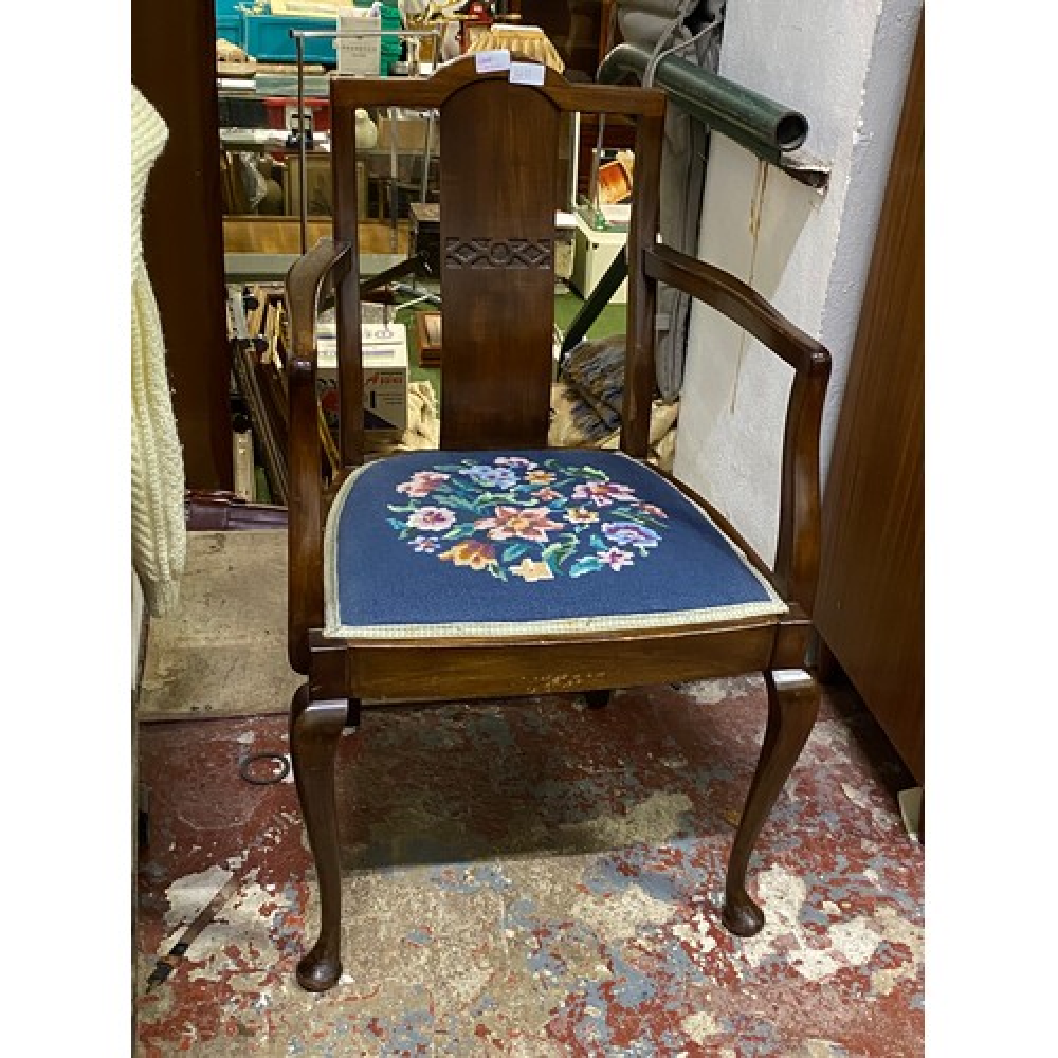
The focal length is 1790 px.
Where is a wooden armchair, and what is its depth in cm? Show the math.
Position in the image: (517, 502)
Endpoints: (472, 58), (739, 934)
Apparent size = √((739 - 472)² + (934 - 58)²) = 916 px
Actual size ≈ 107.4 cm
Depth = focal length × actual size / apparent size = 1790 × 107.4 / 916 = 209.9 cm
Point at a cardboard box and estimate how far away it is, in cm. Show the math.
Position in the image: (375, 377)
Endpoints: (362, 324), (390, 436)
Apparent size = √((390 - 362)² + (436 - 324)²) = 115 px
Actual size ≈ 22.5 cm
Depth = focal length × actual size / apparent size = 1790 × 22.5 / 115 = 350.2 cm
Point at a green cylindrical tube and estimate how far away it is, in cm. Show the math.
Position in the image: (714, 100)
Endpoints: (608, 53), (803, 142)
Apparent size = √((803 - 608)² + (142 - 53)²) = 214 px
Actual size ≈ 30.8 cm
Depth = focal length × actual size / apparent size = 1790 × 30.8 / 214 = 257.6 cm
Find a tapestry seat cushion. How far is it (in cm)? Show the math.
Position in the image: (525, 551)
Endpoints: (326, 542), (745, 559)
Apparent size = √((745 - 326)² + (559 - 542)²) = 419 px
Actual size ≈ 48.9 cm
Depth = focal length × actual size / apparent size = 1790 × 48.9 / 419 = 208.9 cm
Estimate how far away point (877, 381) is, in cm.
245.4
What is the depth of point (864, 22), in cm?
236.6
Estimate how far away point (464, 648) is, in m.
1.978
